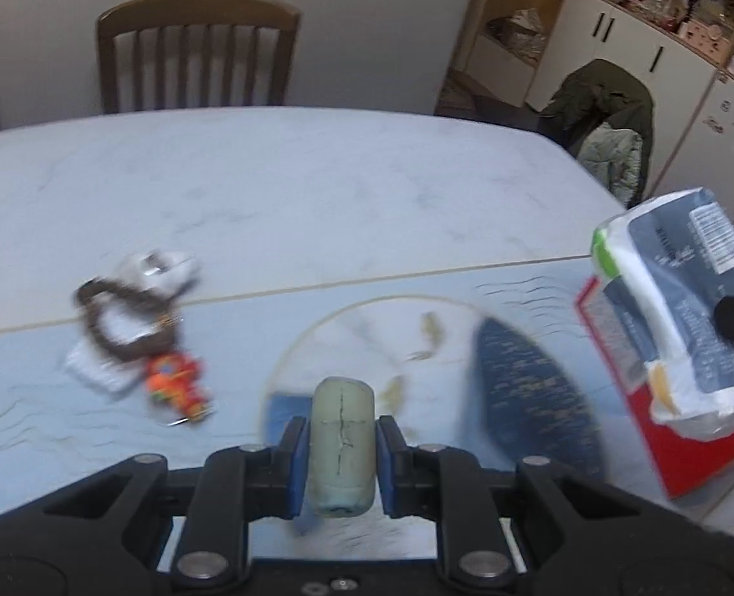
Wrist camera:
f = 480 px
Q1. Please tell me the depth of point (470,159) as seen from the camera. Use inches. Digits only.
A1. 22.5

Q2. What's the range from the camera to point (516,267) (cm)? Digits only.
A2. 43.9

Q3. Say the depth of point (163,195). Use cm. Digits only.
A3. 39.7

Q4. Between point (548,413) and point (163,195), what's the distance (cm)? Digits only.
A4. 36.8

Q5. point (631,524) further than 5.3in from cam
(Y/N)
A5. N

